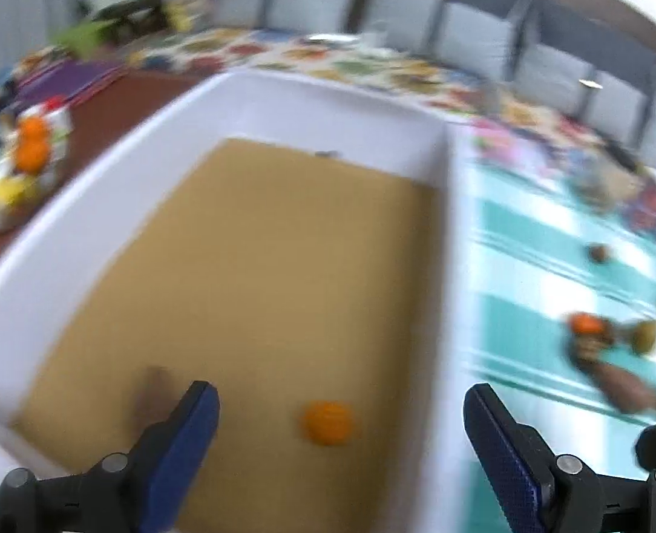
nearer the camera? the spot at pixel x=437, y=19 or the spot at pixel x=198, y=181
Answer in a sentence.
The spot at pixel x=198, y=181 is nearer the lens.
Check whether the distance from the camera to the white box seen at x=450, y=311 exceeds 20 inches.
Nope.
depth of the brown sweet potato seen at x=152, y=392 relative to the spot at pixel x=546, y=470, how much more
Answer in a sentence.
Depth difference is 7.3 inches.
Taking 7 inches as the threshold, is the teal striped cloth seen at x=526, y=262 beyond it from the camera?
Yep.
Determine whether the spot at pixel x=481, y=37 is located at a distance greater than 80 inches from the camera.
Nope.
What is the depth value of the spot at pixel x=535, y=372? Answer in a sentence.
It's about 12.1 inches away.
